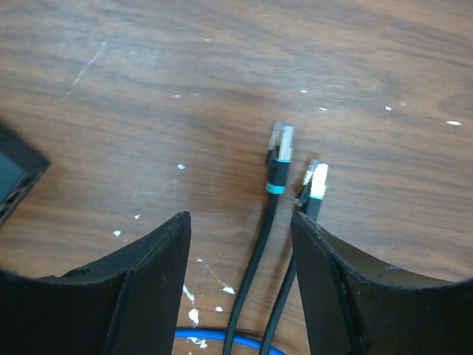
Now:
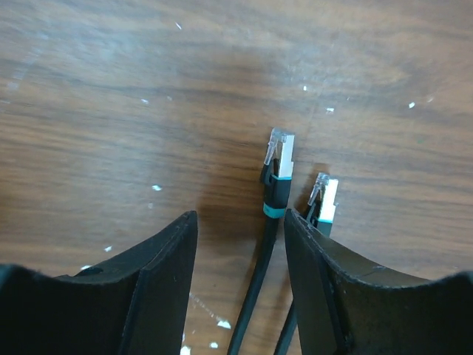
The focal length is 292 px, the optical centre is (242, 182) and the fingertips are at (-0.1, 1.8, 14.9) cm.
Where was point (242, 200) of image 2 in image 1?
[250, 179]
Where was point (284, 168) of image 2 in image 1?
[283, 153]
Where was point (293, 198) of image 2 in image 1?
[291, 180]
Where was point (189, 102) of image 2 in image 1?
[212, 98]
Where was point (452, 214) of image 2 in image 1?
[423, 200]
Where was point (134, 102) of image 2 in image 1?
[169, 96]
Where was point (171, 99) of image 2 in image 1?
[198, 95]
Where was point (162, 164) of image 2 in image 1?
[187, 147]
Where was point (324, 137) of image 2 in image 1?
[318, 131]
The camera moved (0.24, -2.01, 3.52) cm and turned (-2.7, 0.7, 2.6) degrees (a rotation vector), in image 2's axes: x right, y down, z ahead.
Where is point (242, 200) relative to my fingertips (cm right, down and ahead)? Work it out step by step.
In image 1: (250, 179)
Lens distortion: small
Without the rotation = (250, 179) rotated by (2.7, -0.7, -2.6) degrees = (246, 165)
Shift in y = 165 - 200 = -35 px
Pixels from centre = 165 - 182 = -17 px
Depth = (focal length * move down - pixels from centre * move ahead) / shift = (292 * (-2.01) - (-17) * 3.52) / (-35) = (-586.92 - (-59.84)) / (-35) = -527.08 / (-35) = 15.1 cm
Right of the camera = (x - centre x) * depth / focal length = (242 - 242) * 15.1 / 292 = 0.0 cm
Down from the camera = (y - centre y) * depth / focal length = (200 - 182) * 15.1 / 292 = 0.9 cm
From the fingertips = (right, down, depth) - fingertips = (0.0, 0.9, 15.1) - (-0.1, 1.8, 14.9) = (0.1, -0.9, 0.2) cm
Between the fingers? maybe
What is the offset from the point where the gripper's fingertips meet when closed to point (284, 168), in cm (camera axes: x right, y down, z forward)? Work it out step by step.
In image 1: (283, 153)
Lens distortion: small
Without the rotation = (283, 153) rotated by (2.7, -0.7, -2.6) degrees = (278, 137)
Shift in y = 137 - 168 = -31 px
Pixels from centre = 137 - 182 = -45 px
Depth = (focal length * move down - pixels from centre * move ahead) / shift = (292 * (-2.01) - (-45) * 3.52) / (-31) = (-586.92 - (-158.4)) / (-31) = -428.52 / (-31) = 13.8 cm
Right of the camera = (x - centre x) * depth / focal length = (284 - 242) * 13.8 / 292 = 2.0 cm
Down from the camera = (y - centre y) * depth / focal length = (168 - 182) * 13.8 / 292 = -0.7 cm
From the fingertips = (right, down, depth) - fingertips = (2.0, -0.7, 13.8) - (-0.1, 1.8, 14.9) = (2.1, -2.5, -1.1) cm
Between the fingers? no
